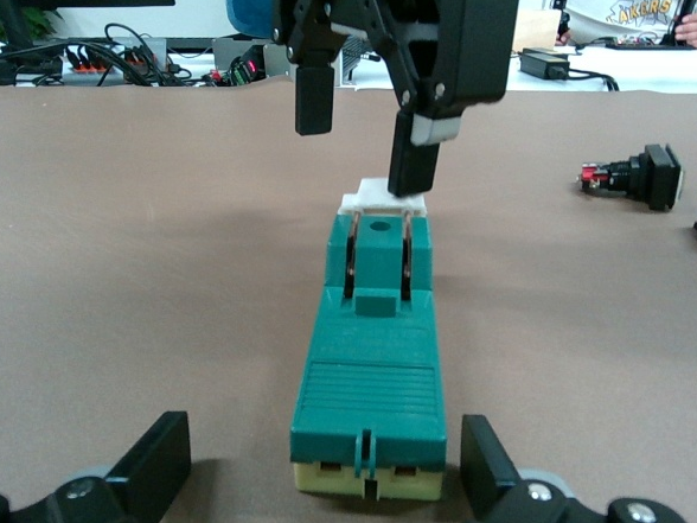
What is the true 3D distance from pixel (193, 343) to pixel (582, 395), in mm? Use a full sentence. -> Measured point to point, pixel (193, 343) and pixel (582, 395) are 157 mm apart.
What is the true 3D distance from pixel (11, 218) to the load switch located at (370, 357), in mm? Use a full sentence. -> Measured point to point, pixel (11, 218) and the load switch located at (370, 357) are 284 mm apart.
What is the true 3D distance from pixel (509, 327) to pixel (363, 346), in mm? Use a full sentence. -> Measured point to point, pixel (509, 327) and pixel (363, 346) are 88 mm apart.
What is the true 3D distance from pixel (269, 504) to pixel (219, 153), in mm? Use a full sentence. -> Measured point to point, pixel (269, 504) and pixel (219, 153) are 342 mm apart.
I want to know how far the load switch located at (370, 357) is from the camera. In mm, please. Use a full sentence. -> The distance from the camera to the load switch located at (370, 357) is 144 mm.
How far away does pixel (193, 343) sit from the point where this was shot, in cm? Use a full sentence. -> The depth of pixel (193, 343) is 19.6 cm.
